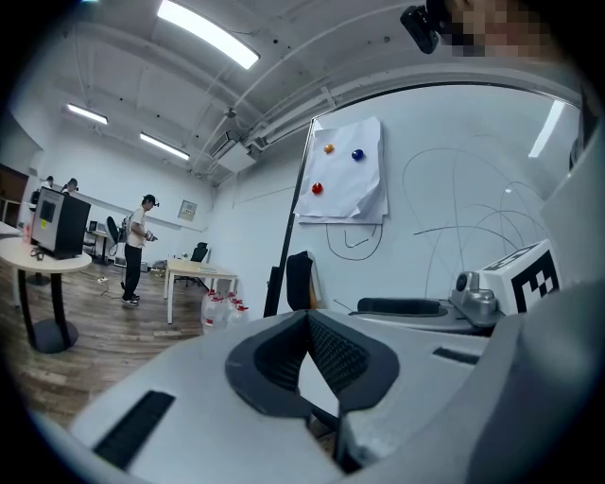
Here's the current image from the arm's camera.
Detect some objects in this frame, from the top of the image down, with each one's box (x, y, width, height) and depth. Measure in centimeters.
- white paper sheet: [294, 117, 88, 106], 30.3 cm
- white paper sheet: [297, 138, 91, 87], 26.0 cm
- black office chair: [175, 242, 33, 48], 298.3 cm
- wooden desk: [164, 259, 73, 65], 153.8 cm
- clear plastic bottle: [229, 305, 20, 21], 145.0 cm

